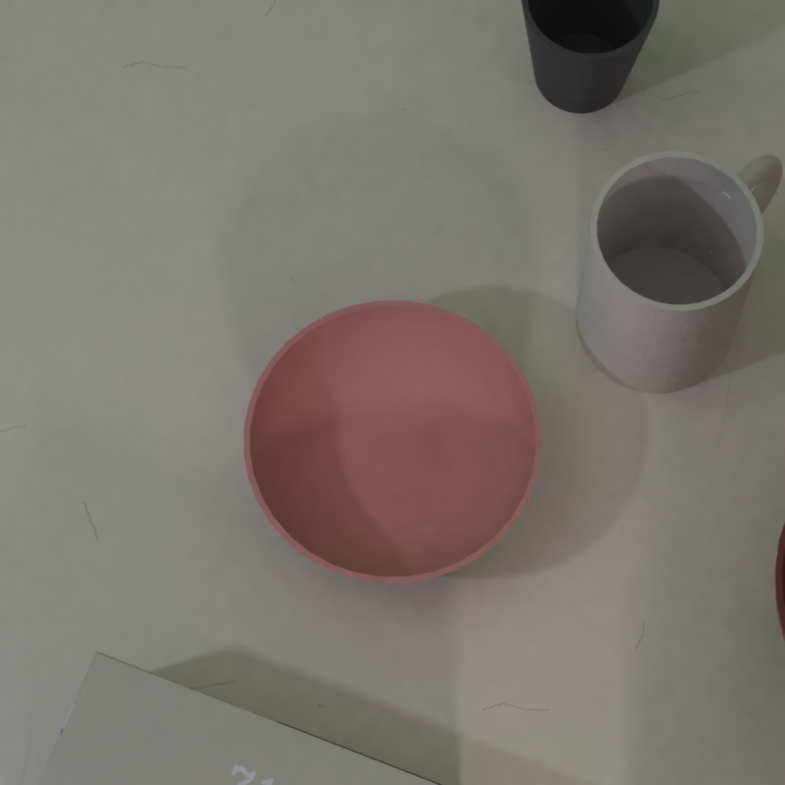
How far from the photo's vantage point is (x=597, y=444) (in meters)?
1.352

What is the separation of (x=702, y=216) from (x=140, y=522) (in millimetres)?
306

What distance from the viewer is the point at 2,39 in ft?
4.680

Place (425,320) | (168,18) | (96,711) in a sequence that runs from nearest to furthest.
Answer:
(96,711), (425,320), (168,18)

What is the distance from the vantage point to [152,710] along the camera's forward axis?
1245 mm

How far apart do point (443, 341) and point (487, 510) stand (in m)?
0.085

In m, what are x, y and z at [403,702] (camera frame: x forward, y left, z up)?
(1.309, -0.005, -0.146)

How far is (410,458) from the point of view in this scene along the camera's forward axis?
1.346 metres

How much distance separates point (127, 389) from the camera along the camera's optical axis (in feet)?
4.469

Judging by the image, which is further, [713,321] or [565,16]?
[565,16]

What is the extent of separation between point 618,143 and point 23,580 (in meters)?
0.369

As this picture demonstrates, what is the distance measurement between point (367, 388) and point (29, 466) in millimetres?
168

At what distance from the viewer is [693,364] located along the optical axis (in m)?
1.330

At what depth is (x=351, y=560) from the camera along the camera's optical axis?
1.312 m

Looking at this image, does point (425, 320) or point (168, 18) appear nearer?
point (425, 320)

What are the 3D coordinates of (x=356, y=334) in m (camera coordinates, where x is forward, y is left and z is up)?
(1.342, 0.017, 0.028)

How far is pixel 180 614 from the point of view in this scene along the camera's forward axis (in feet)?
4.344
